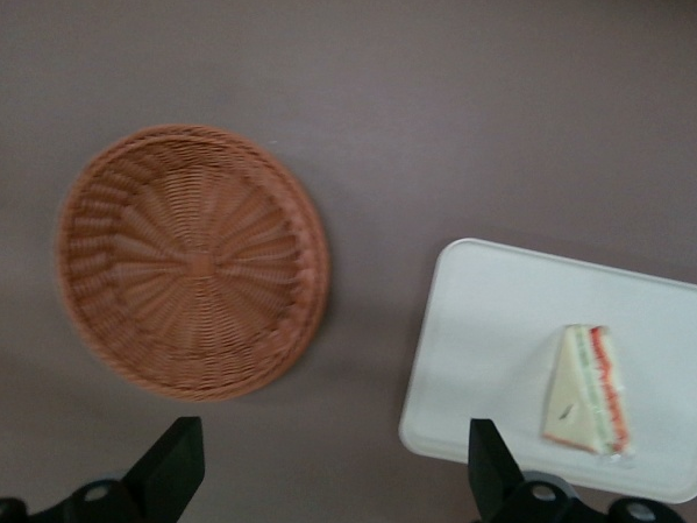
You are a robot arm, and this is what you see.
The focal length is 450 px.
Current distance from fingertips to the basket located at column 189, row 261?
Answer:
Approximately 41cm
What depth does the camera see the sandwich located at column 589, row 389 at?
Answer:
Approximately 48cm
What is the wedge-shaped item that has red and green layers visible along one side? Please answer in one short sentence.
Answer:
It is a sandwich.
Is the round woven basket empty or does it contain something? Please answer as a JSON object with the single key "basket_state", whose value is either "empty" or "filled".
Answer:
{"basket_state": "empty"}
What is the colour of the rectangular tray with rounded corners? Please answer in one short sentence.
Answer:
The tray is white.
